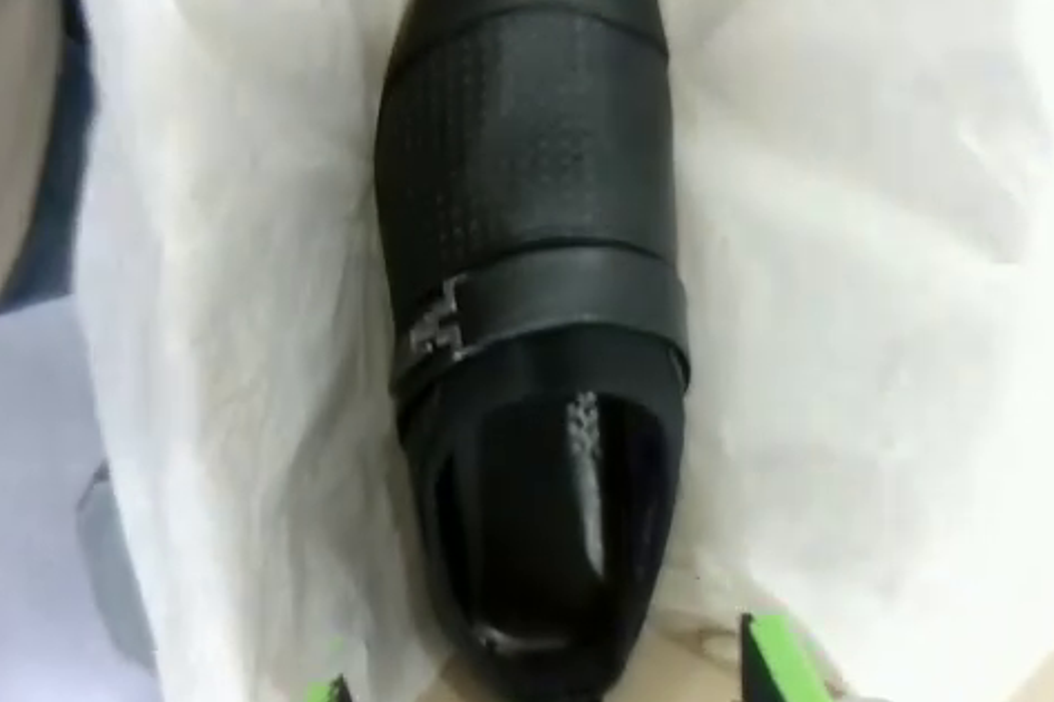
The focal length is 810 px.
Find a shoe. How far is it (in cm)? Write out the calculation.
Position in the image: (529, 154)
Endpoints: (390, 304), (681, 284)
Span in the image = √((681 - 390)² + (304 - 284)²) = 292 px
Actual span ≈ 7.7 cm
Distance from the camera = focal length × actual span / span in the image = 810 × 7.7 / 292 = 21.4 cm
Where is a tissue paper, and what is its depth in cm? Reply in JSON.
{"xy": [885, 201], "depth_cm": 26.1}
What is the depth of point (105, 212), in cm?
16.9
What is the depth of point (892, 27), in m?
0.247
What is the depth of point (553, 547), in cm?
21.2
